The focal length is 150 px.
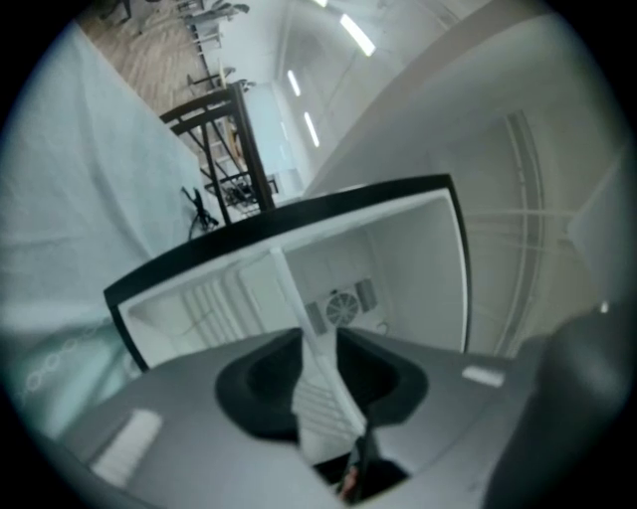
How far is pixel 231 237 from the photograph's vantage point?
0.10 meters

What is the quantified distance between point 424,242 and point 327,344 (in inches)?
12.48

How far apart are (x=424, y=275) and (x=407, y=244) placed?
0.221 ft

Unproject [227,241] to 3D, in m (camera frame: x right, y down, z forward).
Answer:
(-0.070, -0.010, 0.103)

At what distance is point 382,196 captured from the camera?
0.447 feet

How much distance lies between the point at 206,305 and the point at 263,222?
0.23 m

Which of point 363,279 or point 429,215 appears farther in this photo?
point 363,279

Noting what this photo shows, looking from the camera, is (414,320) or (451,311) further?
(414,320)

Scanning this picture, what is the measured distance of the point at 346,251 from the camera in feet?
1.16

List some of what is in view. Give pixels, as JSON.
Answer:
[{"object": "shelf", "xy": [318, 393]}]

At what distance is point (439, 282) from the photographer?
0.22m

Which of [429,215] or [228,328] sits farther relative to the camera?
[228,328]

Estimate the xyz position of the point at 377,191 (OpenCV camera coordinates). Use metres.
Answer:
(0.056, -0.062, 0.134)

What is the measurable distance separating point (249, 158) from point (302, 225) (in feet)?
2.25

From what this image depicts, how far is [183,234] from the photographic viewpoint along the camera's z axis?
0.968 feet

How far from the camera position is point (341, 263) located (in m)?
0.35

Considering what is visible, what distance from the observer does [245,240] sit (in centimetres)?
10.6

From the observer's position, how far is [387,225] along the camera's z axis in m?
0.29
